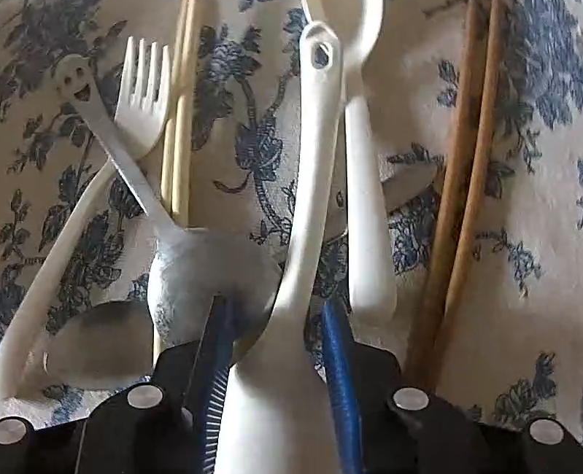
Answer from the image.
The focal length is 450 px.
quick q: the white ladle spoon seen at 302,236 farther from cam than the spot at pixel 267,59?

No.

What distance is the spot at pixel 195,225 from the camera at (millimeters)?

153mm.

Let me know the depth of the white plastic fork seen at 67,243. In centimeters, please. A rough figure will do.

15cm.

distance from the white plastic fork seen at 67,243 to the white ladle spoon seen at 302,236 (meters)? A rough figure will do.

0.09m.

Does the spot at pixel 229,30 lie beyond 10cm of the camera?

Yes.

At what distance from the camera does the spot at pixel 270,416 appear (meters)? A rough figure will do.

0.12m.

